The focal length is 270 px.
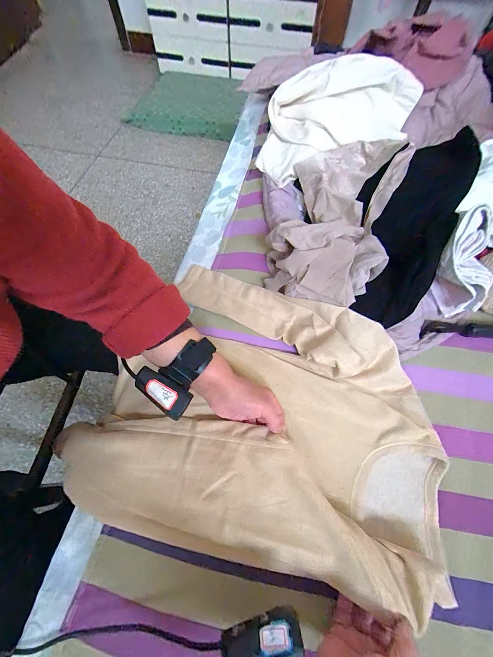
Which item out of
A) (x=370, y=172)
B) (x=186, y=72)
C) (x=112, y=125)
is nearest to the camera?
(x=370, y=172)

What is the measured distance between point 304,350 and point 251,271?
190 mm

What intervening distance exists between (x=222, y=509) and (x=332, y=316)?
31.0 centimetres

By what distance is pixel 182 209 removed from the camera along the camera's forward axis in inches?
54.15

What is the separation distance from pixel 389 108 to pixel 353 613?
828 millimetres

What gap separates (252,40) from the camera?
174.4 centimetres

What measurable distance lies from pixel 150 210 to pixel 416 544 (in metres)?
1.52

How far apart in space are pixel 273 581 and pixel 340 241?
452 mm

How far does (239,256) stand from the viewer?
53.8cm

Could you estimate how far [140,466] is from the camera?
14.20 inches

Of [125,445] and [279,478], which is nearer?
[279,478]

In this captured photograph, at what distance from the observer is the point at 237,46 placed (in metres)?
1.80

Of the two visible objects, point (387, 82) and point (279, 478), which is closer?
point (279, 478)

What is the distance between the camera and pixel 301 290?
42.5 cm

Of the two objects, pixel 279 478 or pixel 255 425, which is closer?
pixel 279 478

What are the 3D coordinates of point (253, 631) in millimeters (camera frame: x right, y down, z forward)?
(7, 271, 236)

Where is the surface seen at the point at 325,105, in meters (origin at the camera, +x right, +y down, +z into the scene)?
(0.165, -0.465, 0.558)

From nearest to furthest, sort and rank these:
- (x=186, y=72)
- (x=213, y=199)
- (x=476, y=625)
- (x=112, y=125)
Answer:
(x=476, y=625)
(x=213, y=199)
(x=112, y=125)
(x=186, y=72)

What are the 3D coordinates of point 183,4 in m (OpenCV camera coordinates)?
(-0.398, -2.067, 1.717)

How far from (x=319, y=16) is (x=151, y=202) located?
1.66 m

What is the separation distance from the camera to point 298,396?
409mm

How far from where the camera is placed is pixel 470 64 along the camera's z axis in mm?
539

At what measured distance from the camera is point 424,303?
447mm
